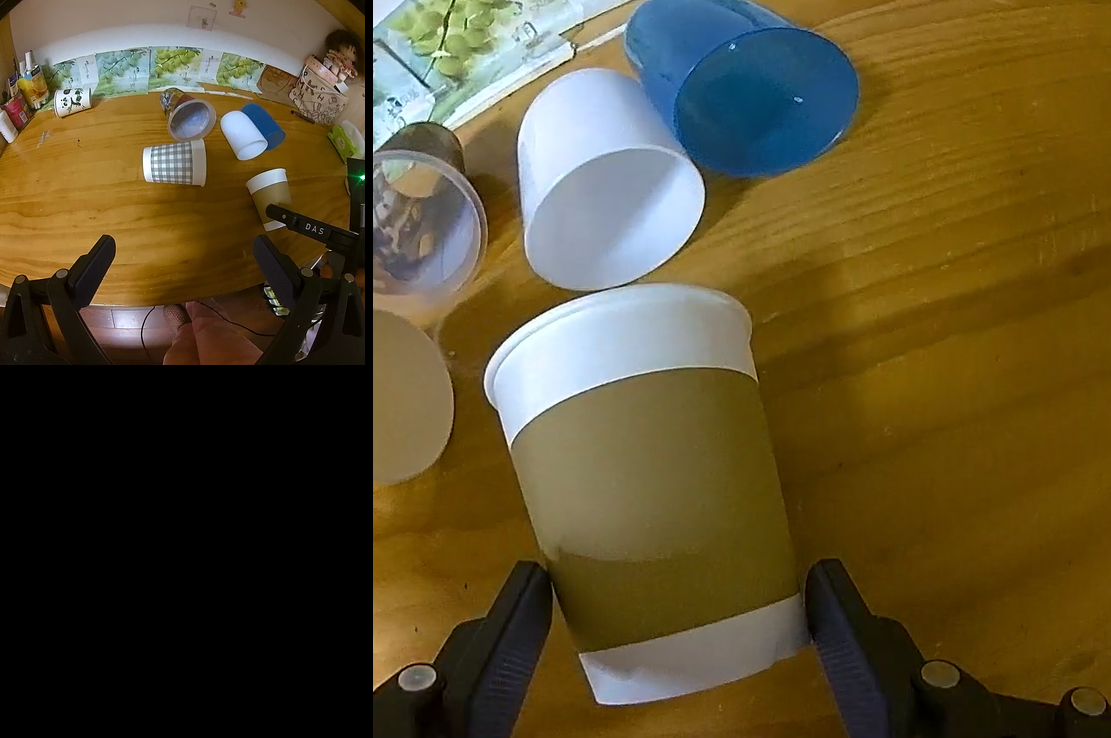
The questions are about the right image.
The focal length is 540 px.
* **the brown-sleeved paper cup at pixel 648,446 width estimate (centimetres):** 5.6
